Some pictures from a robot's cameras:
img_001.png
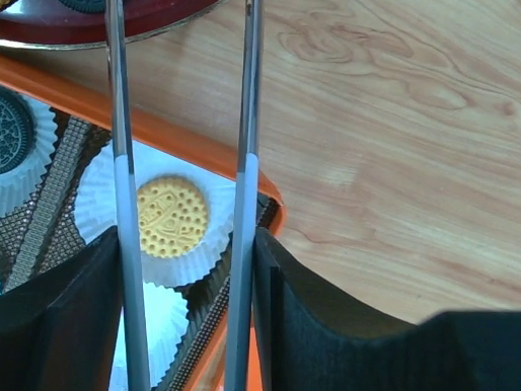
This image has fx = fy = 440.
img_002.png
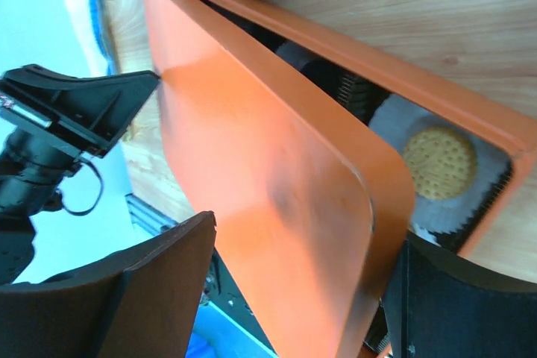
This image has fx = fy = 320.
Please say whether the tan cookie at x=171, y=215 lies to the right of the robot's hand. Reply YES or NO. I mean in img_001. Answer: NO.
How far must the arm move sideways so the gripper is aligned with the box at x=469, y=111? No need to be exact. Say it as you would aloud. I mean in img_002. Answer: Eighty-five millimetres right.
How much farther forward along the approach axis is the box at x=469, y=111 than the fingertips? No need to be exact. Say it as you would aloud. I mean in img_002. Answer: Forty-two millimetres.
